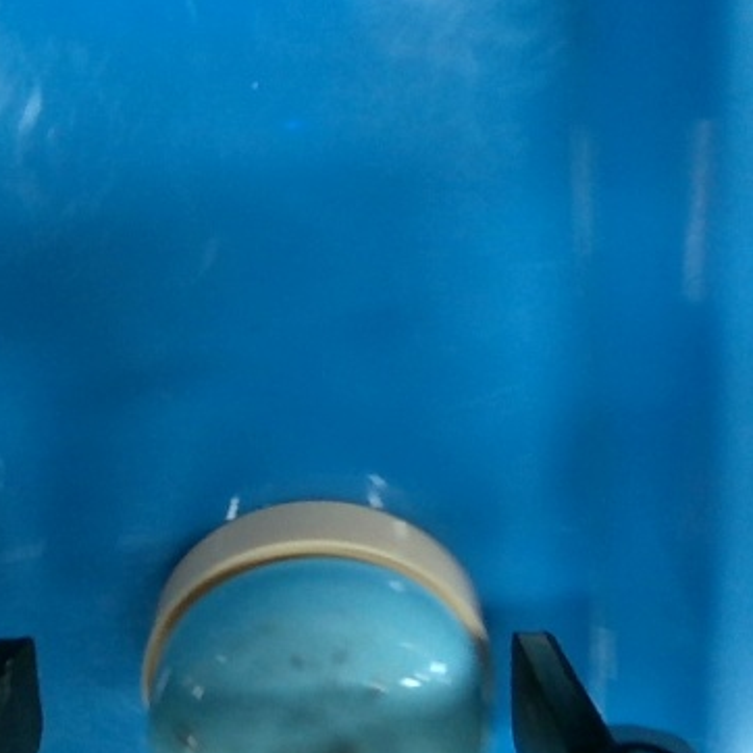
### What distance is the bell at (x=317, y=656) from the camera at, in centimeters?
Around 12.7 centimeters

